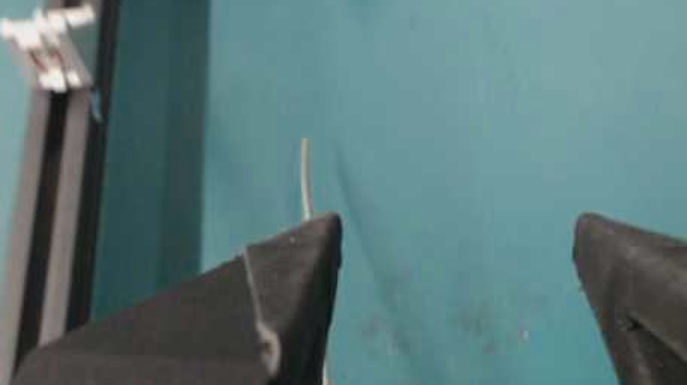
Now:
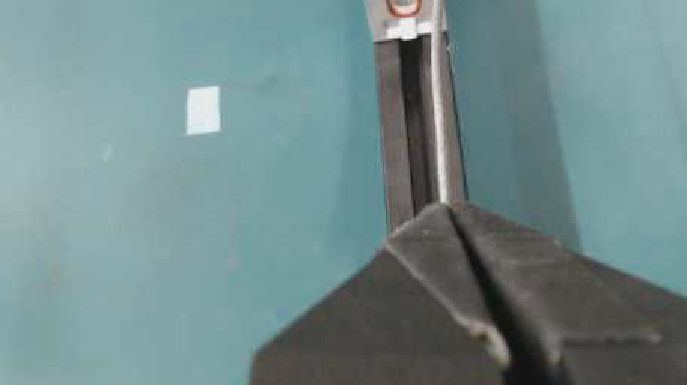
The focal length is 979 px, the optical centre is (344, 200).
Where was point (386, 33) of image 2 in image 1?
[38, 81]
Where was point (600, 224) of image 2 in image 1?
[221, 255]
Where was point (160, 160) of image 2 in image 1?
out of view
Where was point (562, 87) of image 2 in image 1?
[216, 132]
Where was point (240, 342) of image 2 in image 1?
out of view
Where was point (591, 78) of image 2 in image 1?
[241, 126]
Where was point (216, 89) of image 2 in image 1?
out of view
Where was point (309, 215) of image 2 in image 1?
out of view
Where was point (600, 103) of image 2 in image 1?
[243, 148]
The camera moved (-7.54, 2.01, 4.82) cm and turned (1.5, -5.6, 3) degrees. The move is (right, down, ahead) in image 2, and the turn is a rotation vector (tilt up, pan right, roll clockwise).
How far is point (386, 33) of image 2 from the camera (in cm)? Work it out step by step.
Match in image 1: (38, 81)
Lens distortion: small
With the camera's turn undone = (38, 81) rotated by (-1.5, 5.6, -3) degrees = (136, 123)
Disparity in x = 136 - 386 = -250 px
Pixels from centre = 136 - 344 = -208 px
Depth = (focal length * move right - pixels from centre * move ahead) / disparity = (979 * (-7.54) - (-208) * 4.82) / (-250) = (-7381.66 - (-1002.56)) / (-250) = -6379.1 / (-250) = 25.5 cm
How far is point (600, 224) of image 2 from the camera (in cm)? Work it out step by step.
Match in image 1: (221, 255)
Lens distortion: small
With the camera's turn undone = (221, 255) rotated by (-1.5, 5.6, -3) degrees = (321, 284)
Disparity in x = 321 - 600 = -279 px
Pixels from centre = 321 - 344 = -23 px
Depth = (focal length * move right - pixels from centre * move ahead) / disparity = (979 * (-7.54) - (-23) * 4.82) / (-279) = (-7381.66 - (-110.86)) / (-279) = -7270.8 / (-279) = 26.1 cm
